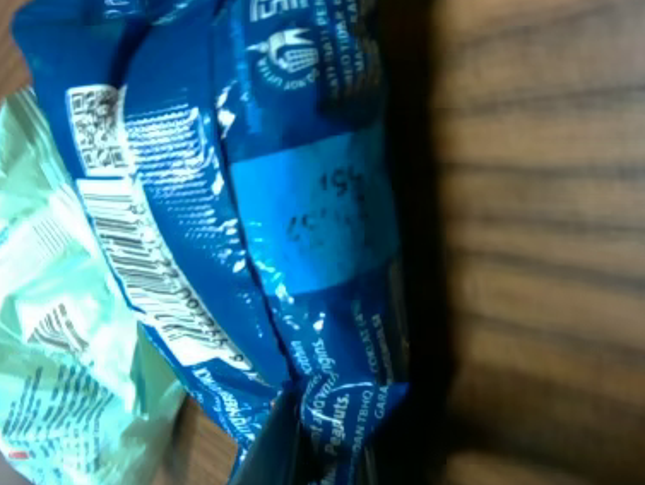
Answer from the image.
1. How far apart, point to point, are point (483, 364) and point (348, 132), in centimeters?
4.1 centimeters
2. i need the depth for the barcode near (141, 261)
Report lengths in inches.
3.5 inches
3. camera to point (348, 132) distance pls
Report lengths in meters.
0.070 meters
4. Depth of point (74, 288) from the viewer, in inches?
4.8 inches
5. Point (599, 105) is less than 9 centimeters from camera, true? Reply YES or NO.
YES
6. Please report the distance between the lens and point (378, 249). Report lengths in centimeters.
7.6 centimeters
